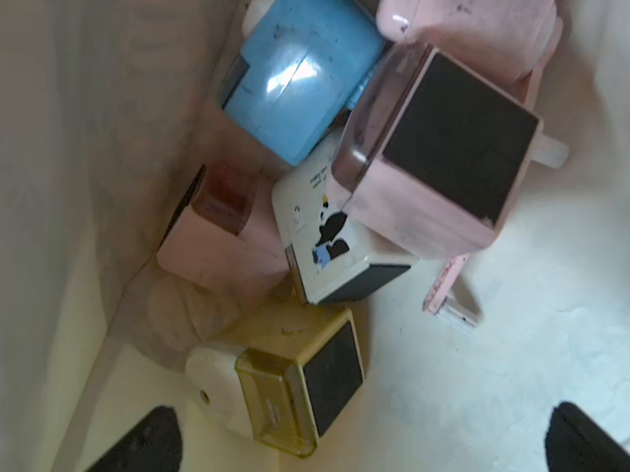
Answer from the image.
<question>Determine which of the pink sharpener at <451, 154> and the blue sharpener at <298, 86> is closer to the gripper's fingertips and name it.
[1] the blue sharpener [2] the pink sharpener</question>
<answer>[2]</answer>
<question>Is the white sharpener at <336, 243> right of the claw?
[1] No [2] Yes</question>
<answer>[1]</answer>
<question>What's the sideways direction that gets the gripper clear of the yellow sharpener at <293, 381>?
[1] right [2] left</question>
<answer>[1]</answer>
